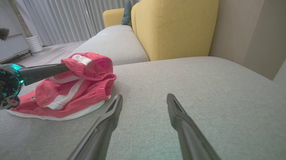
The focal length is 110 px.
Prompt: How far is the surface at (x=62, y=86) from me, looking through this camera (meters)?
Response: It's roughly 0.232 meters from the lens.

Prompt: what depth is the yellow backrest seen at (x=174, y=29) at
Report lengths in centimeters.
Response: I'd say 49.5 centimeters.

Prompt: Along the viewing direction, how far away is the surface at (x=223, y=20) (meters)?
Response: Looks like 0.483 meters.

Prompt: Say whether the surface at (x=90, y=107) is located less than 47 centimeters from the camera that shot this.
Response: yes

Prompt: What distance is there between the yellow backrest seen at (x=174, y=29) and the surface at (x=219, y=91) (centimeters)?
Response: Around 37.6 centimeters.

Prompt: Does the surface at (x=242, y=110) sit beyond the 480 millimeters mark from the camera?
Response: no

